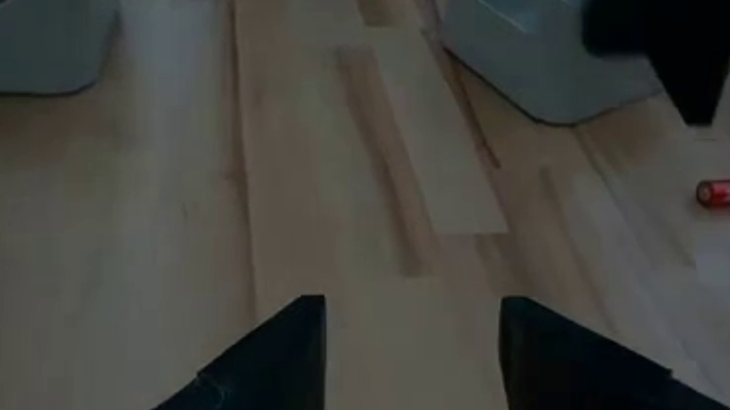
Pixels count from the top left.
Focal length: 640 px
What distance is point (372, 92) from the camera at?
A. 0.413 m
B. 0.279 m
A
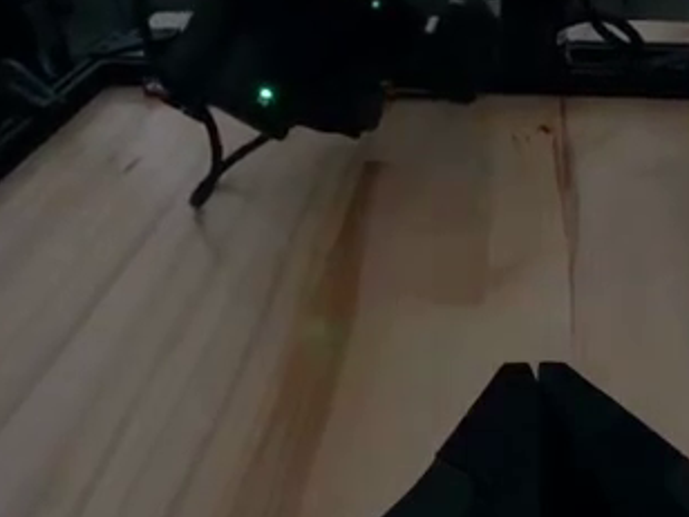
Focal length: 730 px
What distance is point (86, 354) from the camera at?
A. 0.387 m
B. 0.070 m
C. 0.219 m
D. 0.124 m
A
